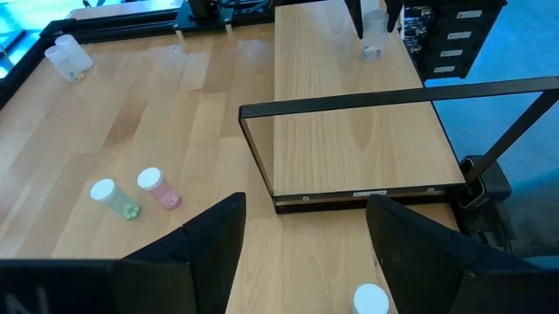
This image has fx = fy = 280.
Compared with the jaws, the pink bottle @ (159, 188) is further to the left in the image.
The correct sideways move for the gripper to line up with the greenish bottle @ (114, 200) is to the left.
